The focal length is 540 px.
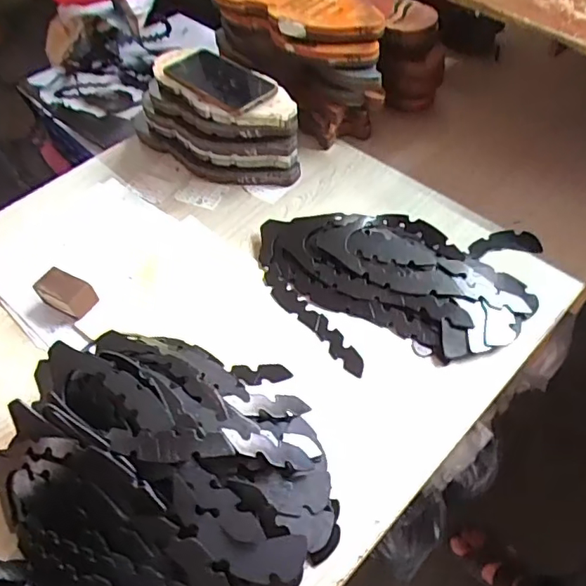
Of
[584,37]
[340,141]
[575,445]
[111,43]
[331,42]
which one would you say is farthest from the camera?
[111,43]

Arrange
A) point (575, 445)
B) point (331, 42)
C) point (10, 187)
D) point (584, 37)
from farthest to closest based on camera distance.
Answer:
point (10, 187) > point (575, 445) > point (331, 42) > point (584, 37)

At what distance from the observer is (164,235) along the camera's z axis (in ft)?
2.37

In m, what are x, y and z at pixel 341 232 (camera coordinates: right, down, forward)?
(0.060, -0.075, 0.661)

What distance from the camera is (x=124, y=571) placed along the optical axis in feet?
1.43

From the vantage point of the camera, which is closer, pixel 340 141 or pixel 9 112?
pixel 340 141

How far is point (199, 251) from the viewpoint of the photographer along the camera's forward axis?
67.7 cm

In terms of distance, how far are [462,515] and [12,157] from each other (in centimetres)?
154.2

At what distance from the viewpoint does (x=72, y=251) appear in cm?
72.1

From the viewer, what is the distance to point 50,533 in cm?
46.1

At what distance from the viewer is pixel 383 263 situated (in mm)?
630

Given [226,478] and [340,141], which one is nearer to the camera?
[226,478]

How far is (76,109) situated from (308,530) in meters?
1.41

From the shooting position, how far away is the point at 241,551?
426 millimetres

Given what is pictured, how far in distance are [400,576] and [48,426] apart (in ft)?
2.71

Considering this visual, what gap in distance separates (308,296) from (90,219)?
349mm

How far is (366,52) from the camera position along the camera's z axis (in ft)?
2.35

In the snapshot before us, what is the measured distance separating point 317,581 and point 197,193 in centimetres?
53.9

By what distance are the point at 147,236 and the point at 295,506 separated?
42.3cm

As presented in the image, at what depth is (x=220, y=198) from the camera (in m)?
0.77

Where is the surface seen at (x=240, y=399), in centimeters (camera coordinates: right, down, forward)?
(-5.0, 10.1, 50.9)

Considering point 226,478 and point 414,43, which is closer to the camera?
point 226,478

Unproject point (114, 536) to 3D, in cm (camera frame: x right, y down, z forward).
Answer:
(-14.7, 20.0, 44.1)
